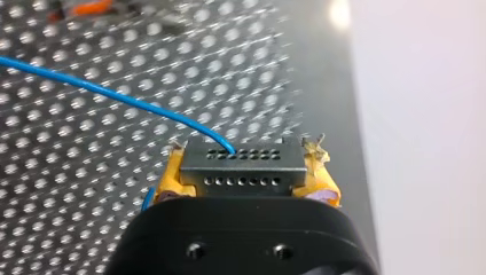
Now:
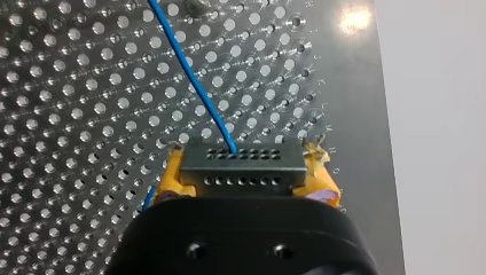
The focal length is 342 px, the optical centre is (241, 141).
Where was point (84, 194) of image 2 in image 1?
[77, 205]
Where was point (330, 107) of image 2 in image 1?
[307, 115]
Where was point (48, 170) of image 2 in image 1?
[42, 184]
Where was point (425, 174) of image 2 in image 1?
[402, 175]
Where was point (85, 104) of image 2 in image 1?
[74, 121]
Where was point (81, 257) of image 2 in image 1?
[78, 264]
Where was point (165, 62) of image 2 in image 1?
[147, 79]
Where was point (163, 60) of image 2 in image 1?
[145, 77]
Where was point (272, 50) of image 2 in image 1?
[250, 64]
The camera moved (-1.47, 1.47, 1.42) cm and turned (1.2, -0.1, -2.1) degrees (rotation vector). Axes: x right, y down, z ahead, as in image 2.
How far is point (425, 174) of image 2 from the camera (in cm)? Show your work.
Same point in image 1: (402, 175)
Lens distortion: small
Corrected for the turn = (402, 175) rotated by (-1.2, 0.1, 2.1) degrees = (402, 188)
Shift in x = 402 − 425 = -23 px
Pixels from centre = 402 − 241 = 161 px
Depth = (focal length × move right − pixels from centre × move ahead) ÷ shift = (342 × (-1.47) − 161 × 1.42) ÷ (-23) = (-502.74 − 228.62) ÷ (-23) = -731.36 ÷ (-23) = 31.8 cm
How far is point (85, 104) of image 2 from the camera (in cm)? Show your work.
Same point in image 1: (74, 121)
Lens distortion: small
Corrected for the turn = (74, 121) rotated by (-1.2, 0.1, 2.1) degrees = (76, 122)
Shift in y = 122 − 104 = 18 px
Pixels from centre = 122 − 141 = -19 px
Depth = (focal length × move down − pixels from centre × move ahead) ÷ shift = (342 × 1.47 − (-19) × 1.42) ÷ 18 = (502.74 − (-26.98)) ÷ 18 = 529.72 ÷ 18 = 29.4 cm
